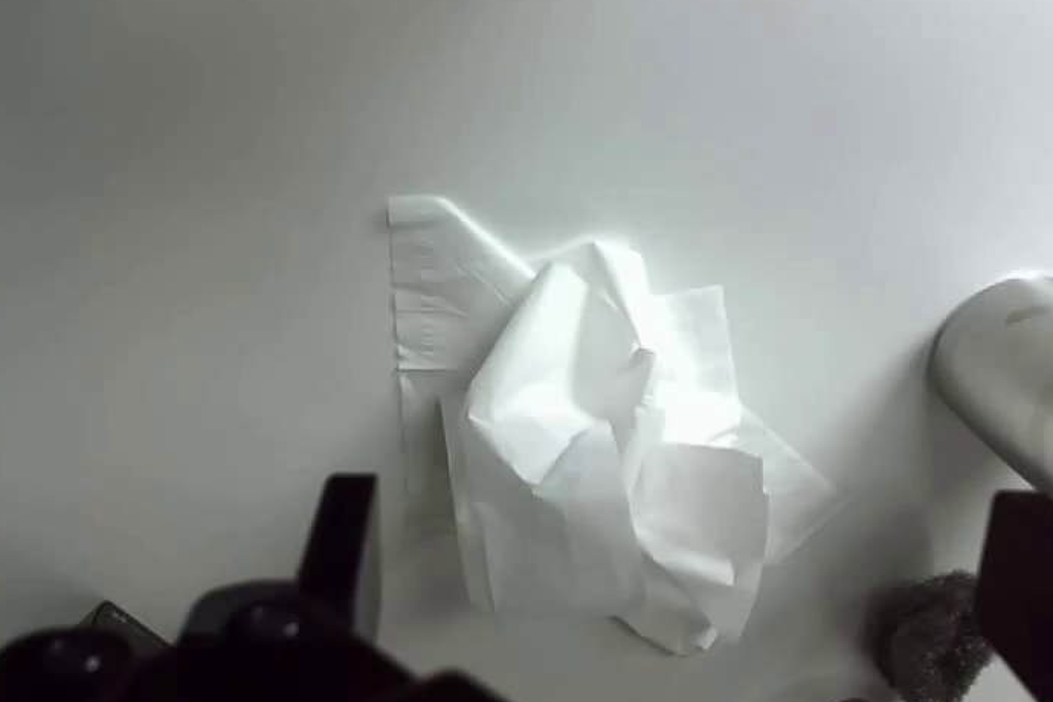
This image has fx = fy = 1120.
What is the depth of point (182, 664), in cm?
11.6
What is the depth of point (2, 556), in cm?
69.3
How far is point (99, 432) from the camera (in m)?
0.662
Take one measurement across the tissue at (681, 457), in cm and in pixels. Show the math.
Real size: about 27.8 cm
Edges: (400, 387), (837, 497)
Apparent size = sqrt((837 - 400)^2 + (497 - 387)^2) = 451 px
